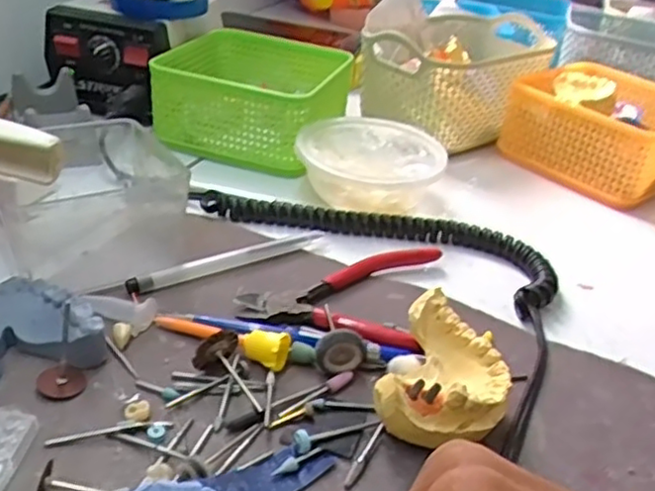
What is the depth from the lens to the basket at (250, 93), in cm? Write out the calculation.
Edge pixels: (148, 69), (345, 113)
Real size parallel to the image plane ≈ 16.2 cm
Size in the image = √((345 - 148)² + (113 - 69)²) = 202 px
Focal length ≈ 680 px
Distance from the camera = focal length · real size / size in the image = 680 · 16.2 / 202 = 54.5 cm
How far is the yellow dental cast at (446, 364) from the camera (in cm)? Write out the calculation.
Edge pixels: (434, 287), (434, 449)
Real size parallel to the image plane ≈ 7.3 cm
Size in the image = 449 - 287 = 162 px
Distance from the camera = focal length · real size / size in the image = 680 · 7.3 / 162 = 30.6 cm
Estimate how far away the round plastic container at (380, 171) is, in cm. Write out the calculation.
Edge pixels: (294, 149), (447, 162)
Real size parallel to the image plane ≈ 11.0 cm
Size in the image = √((447 - 294)² + (162 - 149)²) = 154 px
Distance from the camera = focal length · real size / size in the image = 680 · 11.0 / 154 = 48.6 cm
